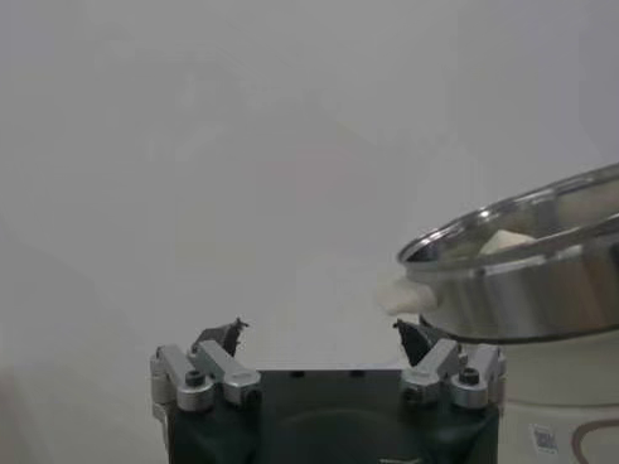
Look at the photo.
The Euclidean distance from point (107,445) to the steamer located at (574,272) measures 71.4 cm.
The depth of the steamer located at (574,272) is 28.7 cm.
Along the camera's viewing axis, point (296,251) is 70.0 cm out.
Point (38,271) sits 64.0 cm from the camera.
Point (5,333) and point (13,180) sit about 24.1 cm from each other.
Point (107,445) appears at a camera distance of 66.5 cm.
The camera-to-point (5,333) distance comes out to 63.5 cm.
